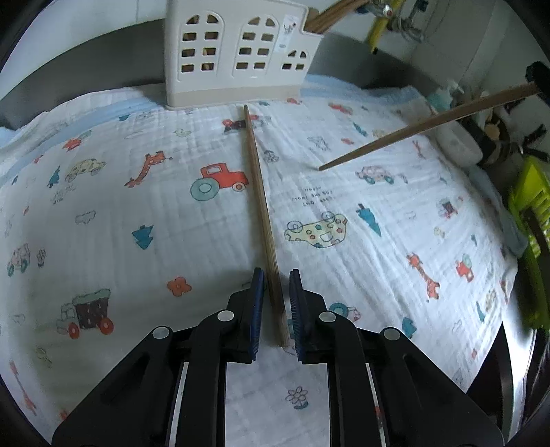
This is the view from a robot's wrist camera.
<question>For this image, determine the depth of the spot at (x=127, y=111). In centimeters, please. Number only.</question>
<answer>18.8</answer>
<question>I want to know how far the spot at (x=311, y=255) is from the camera. In centimeters, please. Number only.</question>
<answer>14.1</answer>
<question>Give the depth of the spot at (x=250, y=368) relative to the camera. In centimeters, please. Number only.</question>
<answer>9.6</answer>
<question>Along the viewing direction, how far away is the spot at (x=136, y=154) (centimeters)? Number only.</question>
<answer>15.6</answer>
<question>camera to the spot at (x=342, y=208) distance pls
In centimeters, please. Number only.</question>
<answer>16.7</answer>
<question>Can you tell how far the spot at (x=303, y=199) is from the camera (centimeters)? Number only.</question>
<answer>16.4</answer>
<question>Camera distance of the spot at (x=132, y=153) (centimeters)? Number only.</question>
<answer>15.6</answer>
